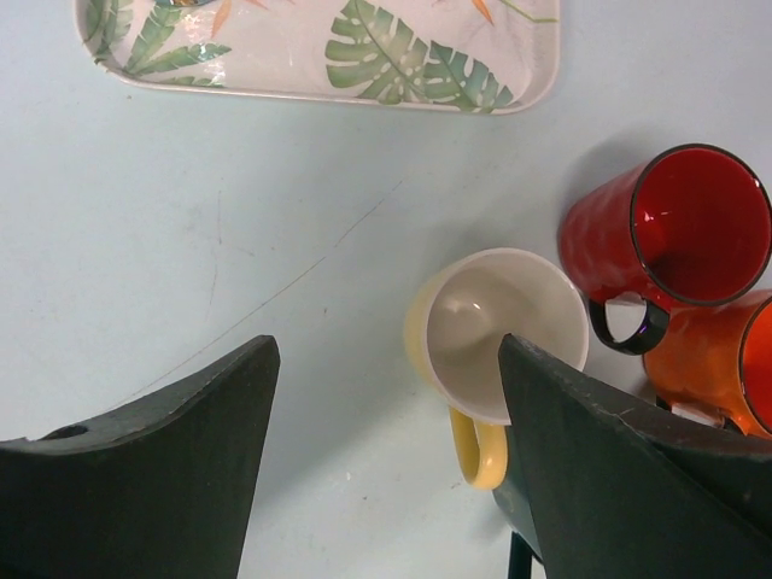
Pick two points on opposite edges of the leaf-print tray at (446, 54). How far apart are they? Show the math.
Real size ~ 29.5 cm
Edge pixels: (92, 56), (557, 56)
Size in the image = 557 - 92 = 465 px
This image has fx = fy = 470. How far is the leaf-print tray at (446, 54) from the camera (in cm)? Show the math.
Depth = focal length * real size / size in the image = 470 * 29.5 / 465 = 29.8 cm
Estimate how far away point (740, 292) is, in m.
0.250
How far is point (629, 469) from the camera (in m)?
0.071
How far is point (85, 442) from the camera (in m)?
0.069
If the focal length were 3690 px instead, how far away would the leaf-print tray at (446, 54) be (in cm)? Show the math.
Depth = focal length * real size / size in the image = 3690 * 29.5 / 465 = 234.1 cm
